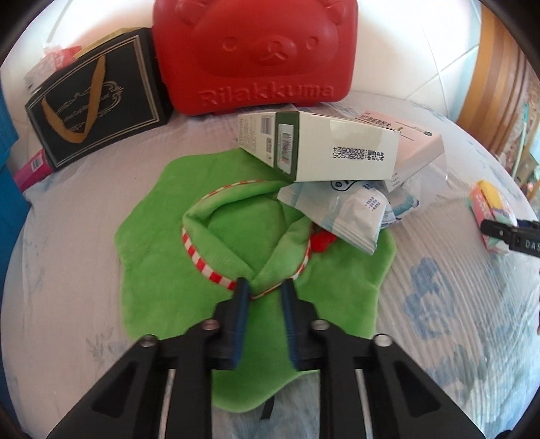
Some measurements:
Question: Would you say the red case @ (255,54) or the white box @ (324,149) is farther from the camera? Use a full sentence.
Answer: Looking at the red case @ (255,54) and the white box @ (324,149), the one further back is the red case.

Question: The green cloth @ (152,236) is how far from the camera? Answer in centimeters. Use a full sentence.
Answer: The z-distance from the camera to the green cloth @ (152,236) is 14.3 centimeters.

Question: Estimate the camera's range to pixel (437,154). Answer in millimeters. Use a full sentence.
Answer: Pixel (437,154) is at a depth of 117 millimeters.

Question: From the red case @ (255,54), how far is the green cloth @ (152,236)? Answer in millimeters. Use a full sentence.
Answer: Taking depth into account, the red case @ (255,54) and the green cloth @ (152,236) are 240 millimeters apart.

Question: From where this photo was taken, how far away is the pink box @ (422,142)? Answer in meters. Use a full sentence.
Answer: The camera sees the pink box @ (422,142) at a depth of 0.115 meters.

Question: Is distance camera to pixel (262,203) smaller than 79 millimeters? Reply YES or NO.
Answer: NO

